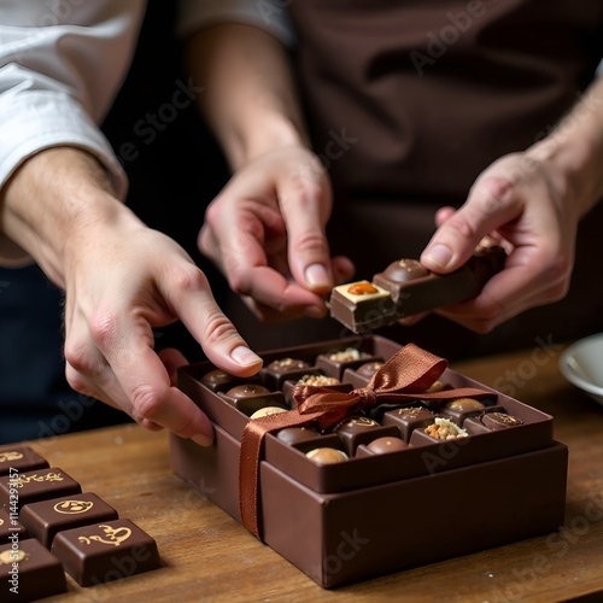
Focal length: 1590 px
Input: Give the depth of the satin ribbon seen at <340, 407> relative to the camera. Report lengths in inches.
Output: 34.6 inches.
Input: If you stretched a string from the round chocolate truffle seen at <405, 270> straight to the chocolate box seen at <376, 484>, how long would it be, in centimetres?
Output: My estimate is 19.8 centimetres.
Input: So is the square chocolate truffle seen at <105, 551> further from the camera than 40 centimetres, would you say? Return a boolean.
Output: true
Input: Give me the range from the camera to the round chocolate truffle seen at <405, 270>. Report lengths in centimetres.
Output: Close to 98.9 centimetres.
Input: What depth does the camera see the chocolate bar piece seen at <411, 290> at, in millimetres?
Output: 975 millimetres, roughly.
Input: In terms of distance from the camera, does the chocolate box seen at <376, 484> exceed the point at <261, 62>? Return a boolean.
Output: false
